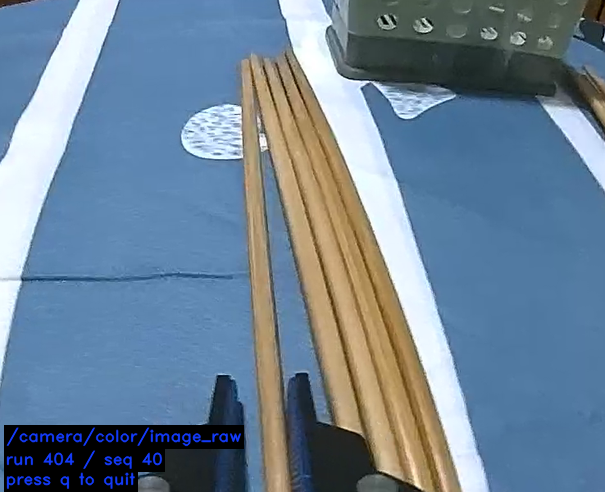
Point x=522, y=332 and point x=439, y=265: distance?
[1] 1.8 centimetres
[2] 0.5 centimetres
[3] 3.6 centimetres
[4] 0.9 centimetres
[3]
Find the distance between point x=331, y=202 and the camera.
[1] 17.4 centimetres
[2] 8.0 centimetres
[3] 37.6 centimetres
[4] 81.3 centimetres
[1]
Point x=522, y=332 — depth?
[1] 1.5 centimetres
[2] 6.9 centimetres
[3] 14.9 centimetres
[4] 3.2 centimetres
[3]
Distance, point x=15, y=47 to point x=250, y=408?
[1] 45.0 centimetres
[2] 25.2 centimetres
[2]
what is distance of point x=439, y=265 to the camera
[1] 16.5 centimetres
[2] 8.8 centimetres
[1]
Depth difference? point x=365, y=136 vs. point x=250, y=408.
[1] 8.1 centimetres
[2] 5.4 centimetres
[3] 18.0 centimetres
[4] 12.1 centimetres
[1]
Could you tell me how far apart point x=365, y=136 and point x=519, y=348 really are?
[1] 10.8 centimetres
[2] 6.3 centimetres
[1]
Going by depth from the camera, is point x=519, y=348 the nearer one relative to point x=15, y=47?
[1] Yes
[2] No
[1]
